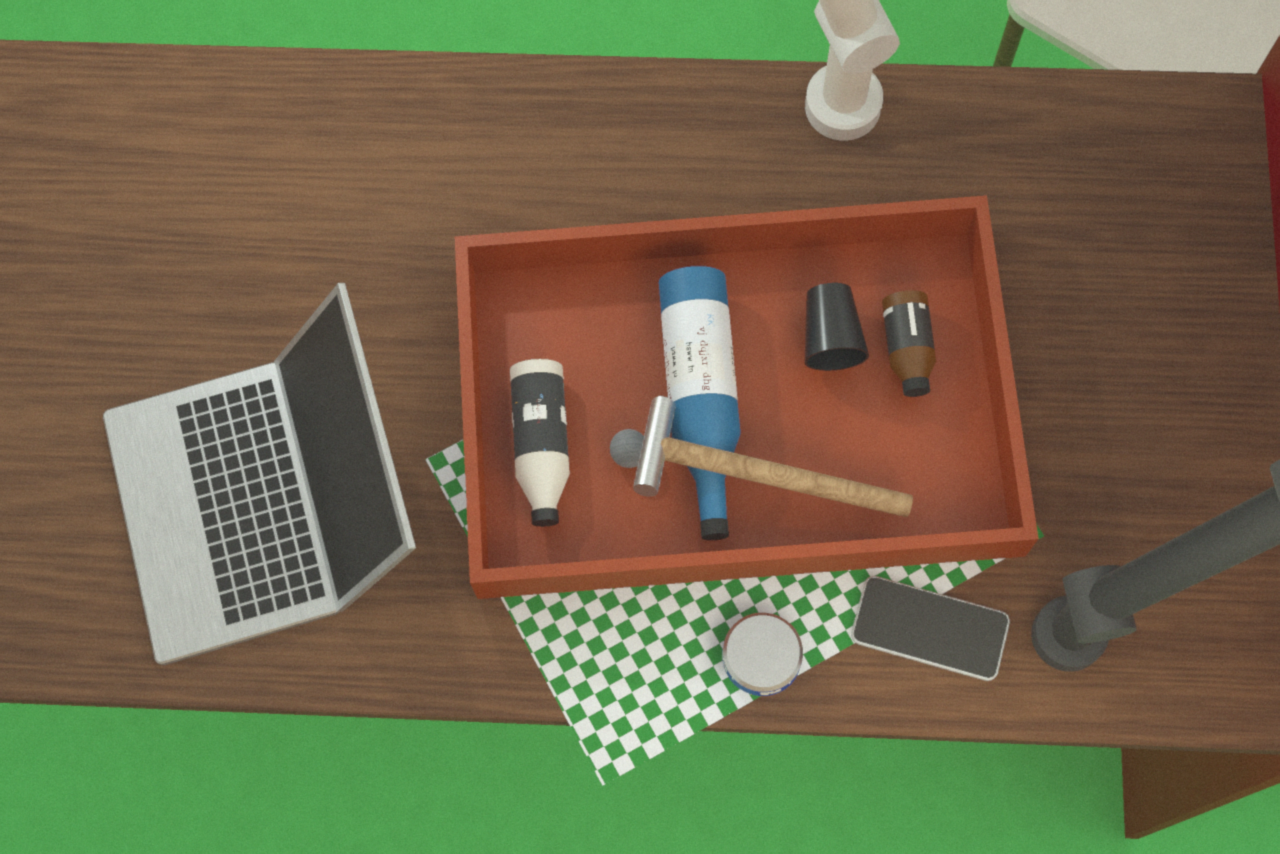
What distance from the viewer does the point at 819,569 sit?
6.306ft

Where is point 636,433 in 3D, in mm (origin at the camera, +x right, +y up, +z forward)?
(-4, -7, 1950)

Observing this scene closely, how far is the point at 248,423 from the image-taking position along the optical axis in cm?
199.3

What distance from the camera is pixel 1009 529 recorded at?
6.132 feet

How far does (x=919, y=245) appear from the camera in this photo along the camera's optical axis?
6.735 ft

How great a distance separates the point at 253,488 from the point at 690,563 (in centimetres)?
49.9

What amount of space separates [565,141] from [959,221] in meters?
0.474

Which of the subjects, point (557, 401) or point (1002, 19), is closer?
point (557, 401)

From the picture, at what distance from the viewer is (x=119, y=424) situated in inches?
78.59

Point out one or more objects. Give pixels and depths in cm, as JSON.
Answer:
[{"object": "hammer", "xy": [748, 468], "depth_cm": 189.5}, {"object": "ball", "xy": [626, 448], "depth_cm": 193.9}]

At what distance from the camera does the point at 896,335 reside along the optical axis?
197.0cm

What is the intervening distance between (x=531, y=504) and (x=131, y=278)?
1.826 feet

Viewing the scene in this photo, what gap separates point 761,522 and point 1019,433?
29.5 centimetres

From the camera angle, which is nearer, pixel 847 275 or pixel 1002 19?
pixel 847 275

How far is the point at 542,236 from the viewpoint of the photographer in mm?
1989

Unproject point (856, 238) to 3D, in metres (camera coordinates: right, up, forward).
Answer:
(0.250, 0.217, 2.044)

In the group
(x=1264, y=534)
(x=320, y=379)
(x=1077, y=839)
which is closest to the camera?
(x=1264, y=534)

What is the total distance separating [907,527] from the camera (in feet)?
6.386
